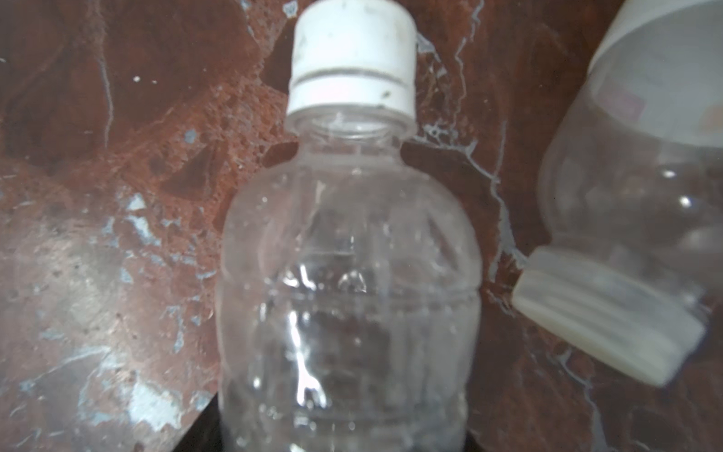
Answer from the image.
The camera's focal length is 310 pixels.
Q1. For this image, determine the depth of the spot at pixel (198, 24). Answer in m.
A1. 0.107 m

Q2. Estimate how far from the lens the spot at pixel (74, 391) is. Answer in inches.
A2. 3.9 in

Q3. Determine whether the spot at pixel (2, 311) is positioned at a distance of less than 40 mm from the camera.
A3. Nope

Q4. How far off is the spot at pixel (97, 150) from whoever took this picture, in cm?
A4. 10.0 cm

